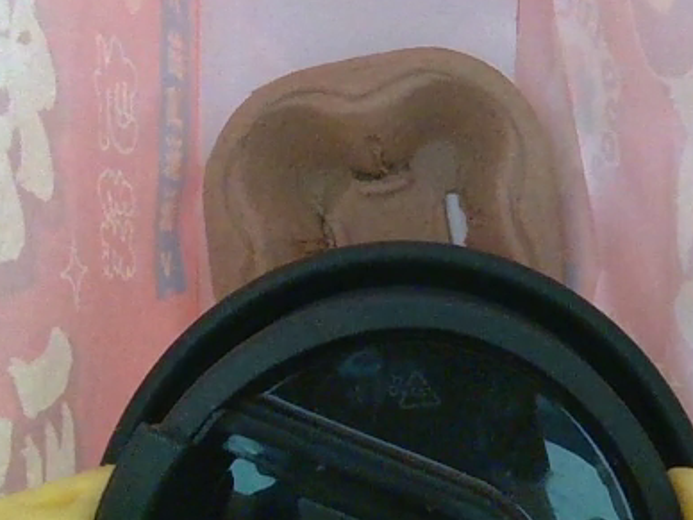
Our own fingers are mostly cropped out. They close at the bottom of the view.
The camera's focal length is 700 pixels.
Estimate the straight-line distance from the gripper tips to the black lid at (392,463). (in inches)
Close to 0.7 inches.

